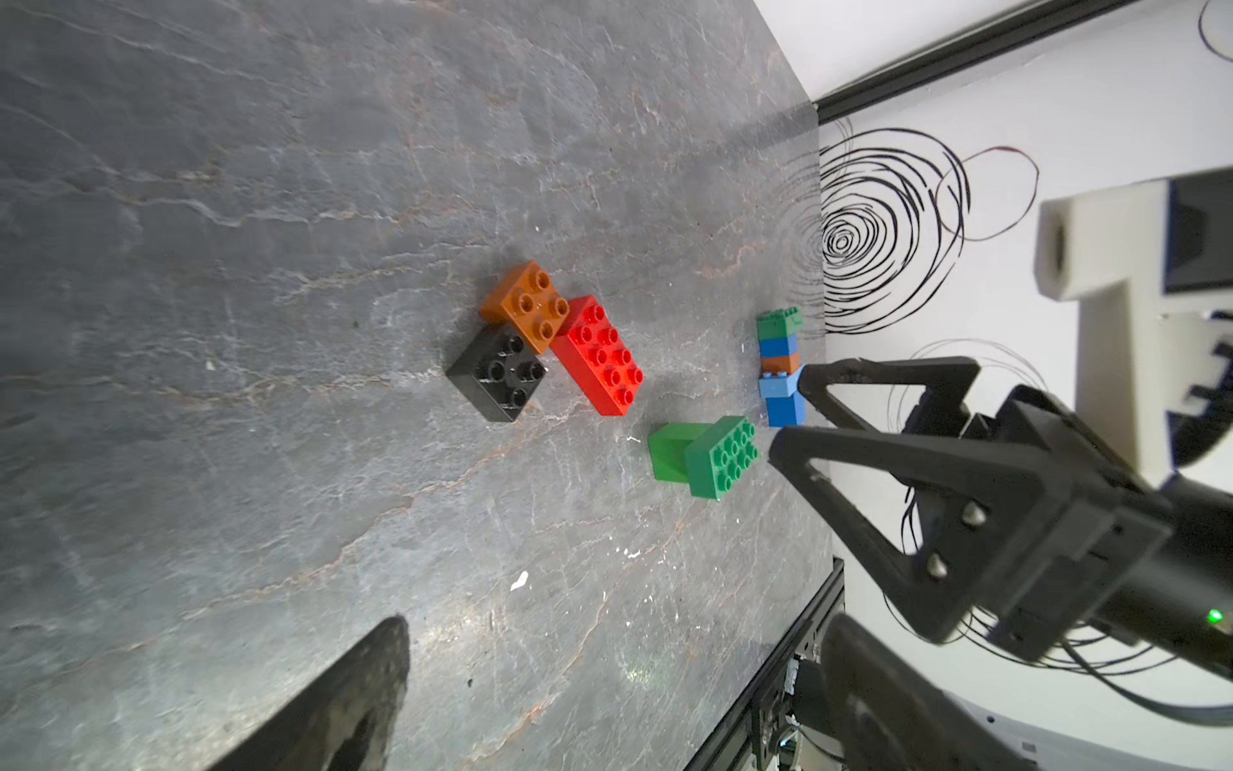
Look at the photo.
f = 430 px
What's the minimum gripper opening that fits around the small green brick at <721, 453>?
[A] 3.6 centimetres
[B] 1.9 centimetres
[A] 3.6 centimetres
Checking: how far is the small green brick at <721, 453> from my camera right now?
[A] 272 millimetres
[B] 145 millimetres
[A] 272 millimetres
